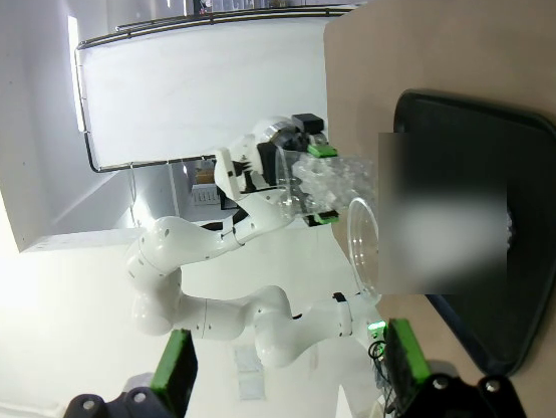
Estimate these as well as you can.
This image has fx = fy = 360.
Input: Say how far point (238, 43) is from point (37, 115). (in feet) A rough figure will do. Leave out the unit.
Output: 6
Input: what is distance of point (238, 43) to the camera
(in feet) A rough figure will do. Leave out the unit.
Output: 7
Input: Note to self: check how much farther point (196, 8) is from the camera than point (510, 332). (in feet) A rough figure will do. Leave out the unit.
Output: 20
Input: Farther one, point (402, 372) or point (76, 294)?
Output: point (76, 294)
